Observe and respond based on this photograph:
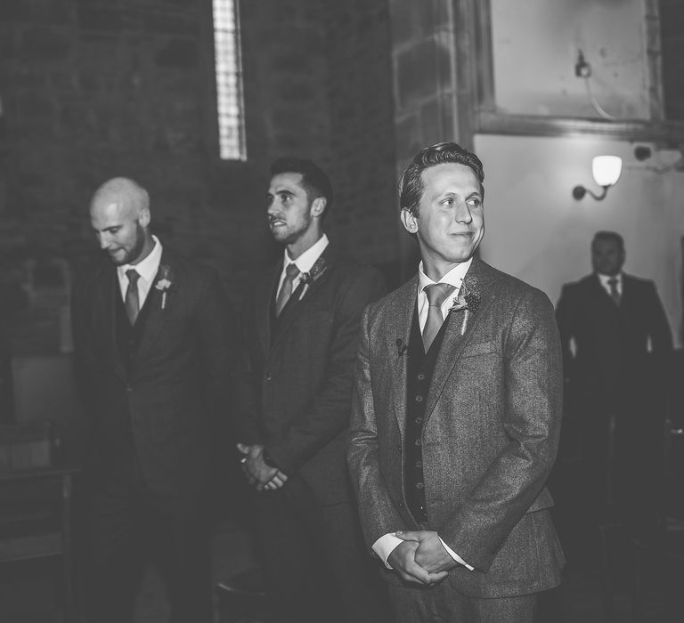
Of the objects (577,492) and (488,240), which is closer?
(577,492)

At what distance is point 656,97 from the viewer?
714 centimetres

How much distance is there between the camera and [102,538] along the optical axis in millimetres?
2922

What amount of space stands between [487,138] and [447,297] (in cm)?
459

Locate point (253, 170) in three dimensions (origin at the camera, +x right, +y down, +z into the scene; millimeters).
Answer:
(-1036, -1650, 9969)

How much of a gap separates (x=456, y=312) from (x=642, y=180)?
18.7 feet

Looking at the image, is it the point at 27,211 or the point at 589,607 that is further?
the point at 27,211

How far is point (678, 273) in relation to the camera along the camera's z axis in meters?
7.20

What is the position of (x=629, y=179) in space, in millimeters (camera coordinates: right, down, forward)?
(2366, -1090, 7027)

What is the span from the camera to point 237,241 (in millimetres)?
9852

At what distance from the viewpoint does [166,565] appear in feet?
10.1

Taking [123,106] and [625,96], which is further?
[123,106]

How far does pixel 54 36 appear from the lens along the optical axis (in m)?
9.12

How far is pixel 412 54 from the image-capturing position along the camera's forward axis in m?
6.07

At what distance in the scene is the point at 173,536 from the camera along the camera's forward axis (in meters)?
2.98

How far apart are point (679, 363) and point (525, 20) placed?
284 cm

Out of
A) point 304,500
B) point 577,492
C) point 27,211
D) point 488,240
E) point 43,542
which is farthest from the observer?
point 27,211

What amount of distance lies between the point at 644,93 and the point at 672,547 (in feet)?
17.1

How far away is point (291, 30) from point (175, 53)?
147 centimetres

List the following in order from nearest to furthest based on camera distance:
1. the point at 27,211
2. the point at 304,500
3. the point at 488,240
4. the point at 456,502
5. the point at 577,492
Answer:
1. the point at 456,502
2. the point at 304,500
3. the point at 577,492
4. the point at 488,240
5. the point at 27,211

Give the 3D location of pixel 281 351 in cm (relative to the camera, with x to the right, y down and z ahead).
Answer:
(-20, 13, 287)

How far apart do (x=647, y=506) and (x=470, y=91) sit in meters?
3.51

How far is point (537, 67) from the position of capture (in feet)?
21.5
